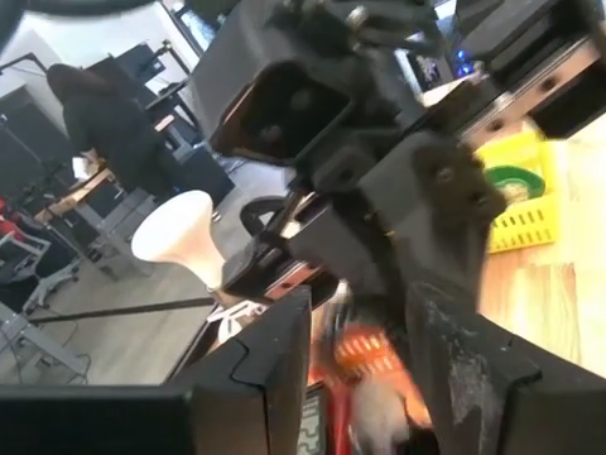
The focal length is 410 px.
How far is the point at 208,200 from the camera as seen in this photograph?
433 mm

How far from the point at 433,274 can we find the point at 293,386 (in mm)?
75

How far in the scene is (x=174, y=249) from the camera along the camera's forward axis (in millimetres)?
412

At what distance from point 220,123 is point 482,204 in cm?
9.9

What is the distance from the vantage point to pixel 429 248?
5.32 inches

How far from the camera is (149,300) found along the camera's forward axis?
310.8 cm

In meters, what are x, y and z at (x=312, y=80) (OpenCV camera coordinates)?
(0.003, -0.048, 0.135)

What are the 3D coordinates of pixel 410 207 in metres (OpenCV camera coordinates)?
(0.037, -0.007, 0.138)

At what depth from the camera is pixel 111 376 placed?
253.0cm

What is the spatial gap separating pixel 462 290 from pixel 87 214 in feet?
12.127

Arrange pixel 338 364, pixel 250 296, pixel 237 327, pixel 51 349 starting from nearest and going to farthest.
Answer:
pixel 250 296 < pixel 338 364 < pixel 237 327 < pixel 51 349

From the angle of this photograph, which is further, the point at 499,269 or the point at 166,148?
the point at 166,148

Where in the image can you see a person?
(110, 127)

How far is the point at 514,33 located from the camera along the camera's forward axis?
12.0 cm

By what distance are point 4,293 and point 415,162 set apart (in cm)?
449.1

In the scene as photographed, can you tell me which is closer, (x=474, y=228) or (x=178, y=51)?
(x=474, y=228)

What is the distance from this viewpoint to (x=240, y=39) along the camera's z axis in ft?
0.447

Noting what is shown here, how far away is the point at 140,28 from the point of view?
420.8 cm
